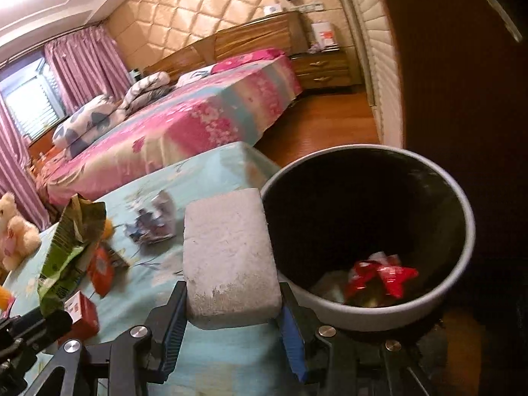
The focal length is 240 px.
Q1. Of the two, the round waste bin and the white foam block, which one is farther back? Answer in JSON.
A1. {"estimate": "round waste bin"}

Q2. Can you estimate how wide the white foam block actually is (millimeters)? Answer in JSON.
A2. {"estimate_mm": 44}

